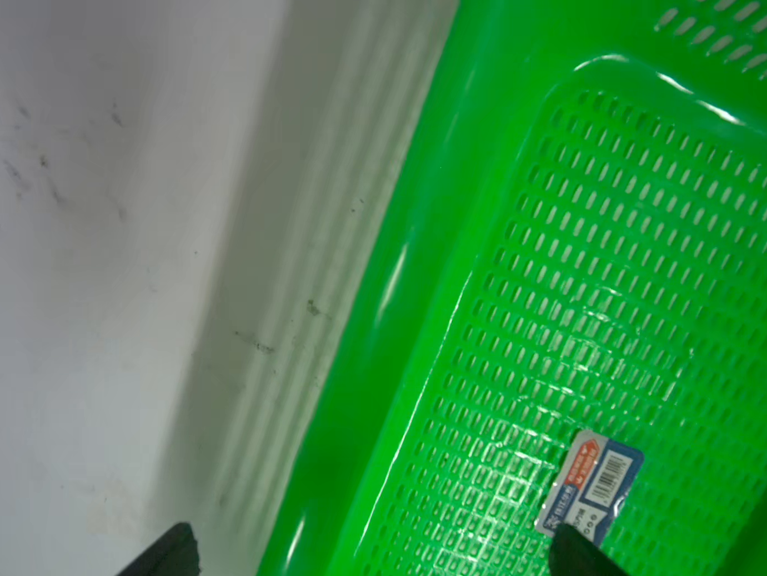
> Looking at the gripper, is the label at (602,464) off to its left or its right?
right
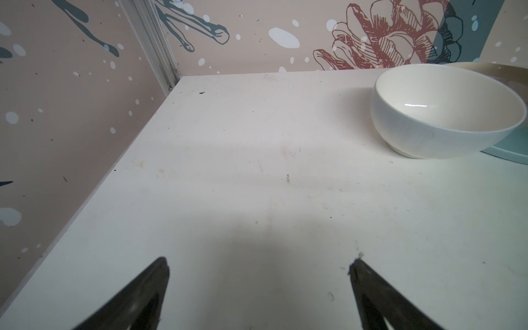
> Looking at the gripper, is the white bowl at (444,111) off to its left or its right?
right
